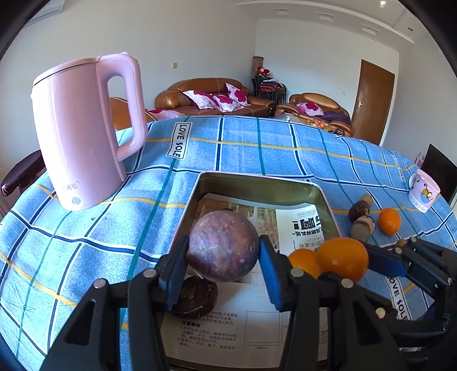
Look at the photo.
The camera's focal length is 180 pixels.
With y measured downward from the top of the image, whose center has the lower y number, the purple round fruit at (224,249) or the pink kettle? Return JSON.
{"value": "the pink kettle"}
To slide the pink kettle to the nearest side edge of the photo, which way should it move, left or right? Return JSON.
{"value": "left"}
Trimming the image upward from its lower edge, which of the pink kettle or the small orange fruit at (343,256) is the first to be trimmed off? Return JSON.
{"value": "the small orange fruit"}
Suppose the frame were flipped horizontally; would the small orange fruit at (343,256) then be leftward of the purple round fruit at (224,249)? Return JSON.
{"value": "yes"}
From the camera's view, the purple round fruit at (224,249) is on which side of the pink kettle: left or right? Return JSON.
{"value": "right"}
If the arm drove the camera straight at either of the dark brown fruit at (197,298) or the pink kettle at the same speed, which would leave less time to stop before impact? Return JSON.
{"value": "the dark brown fruit"}
